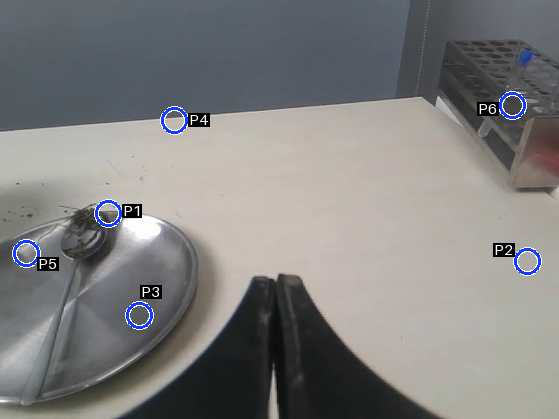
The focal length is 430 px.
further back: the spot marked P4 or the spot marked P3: the spot marked P4
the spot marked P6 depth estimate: 48.0 centimetres
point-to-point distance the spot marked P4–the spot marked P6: 45.6 centimetres
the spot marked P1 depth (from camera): 43.0 centimetres
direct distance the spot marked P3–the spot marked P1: 13.0 centimetres
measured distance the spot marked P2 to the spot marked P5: 45.7 centimetres
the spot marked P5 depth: 39.8 centimetres
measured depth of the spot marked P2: 39.5 centimetres
